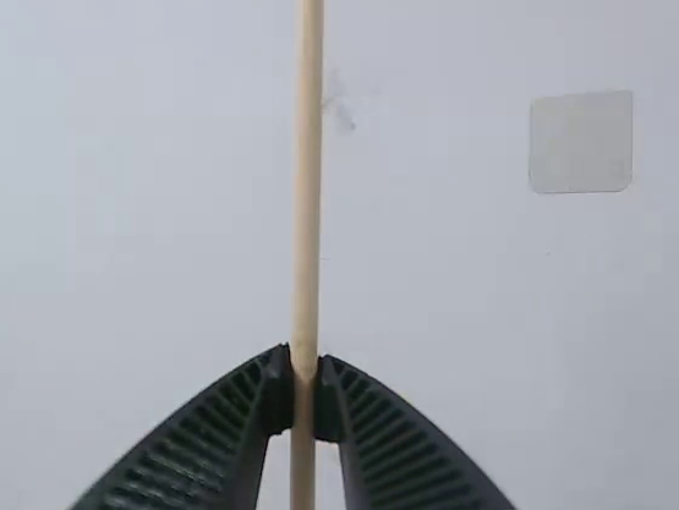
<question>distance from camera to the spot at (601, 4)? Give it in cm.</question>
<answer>approximately 32.5 cm</answer>
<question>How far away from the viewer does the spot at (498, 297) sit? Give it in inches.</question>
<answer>approximately 13.8 in</answer>
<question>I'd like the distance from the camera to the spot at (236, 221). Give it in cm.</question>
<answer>approximately 41.8 cm</answer>
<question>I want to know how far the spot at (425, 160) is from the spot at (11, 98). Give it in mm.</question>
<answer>approximately 380 mm</answer>
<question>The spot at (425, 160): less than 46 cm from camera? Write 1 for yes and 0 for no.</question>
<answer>1</answer>
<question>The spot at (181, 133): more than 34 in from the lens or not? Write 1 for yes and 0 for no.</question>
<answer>0</answer>
